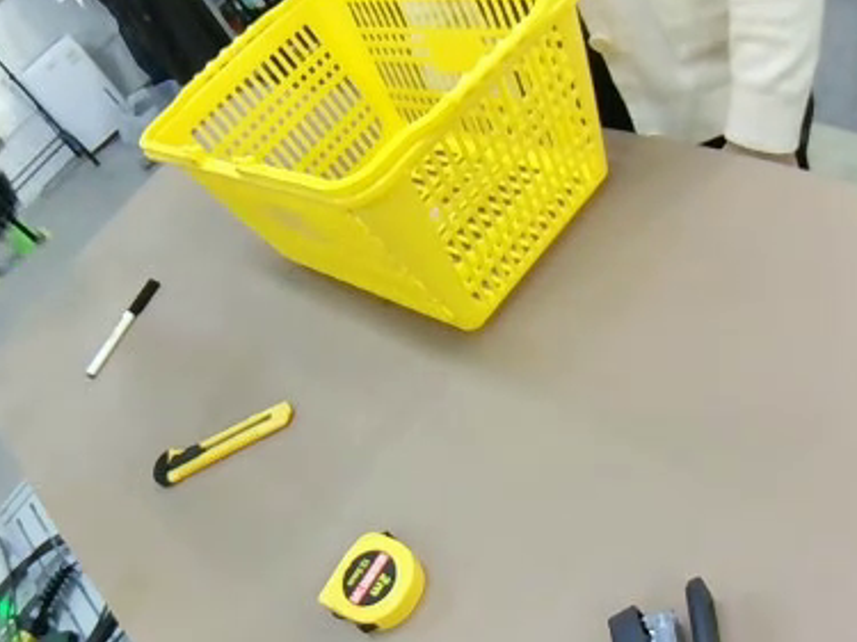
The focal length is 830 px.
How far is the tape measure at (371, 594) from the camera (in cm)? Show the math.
Physical size ≈ 5.8 cm
Edge pixels: (352, 623), (403, 547)
Size in the image = √((403 - 352)² + (623 - 547)²) = 92 px
Depth = focal length × physical size / size in the image = 830 × 5.8 / 92 = 52.3 cm
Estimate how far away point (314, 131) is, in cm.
78.8
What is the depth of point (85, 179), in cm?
401.6
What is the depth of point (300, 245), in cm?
70.4
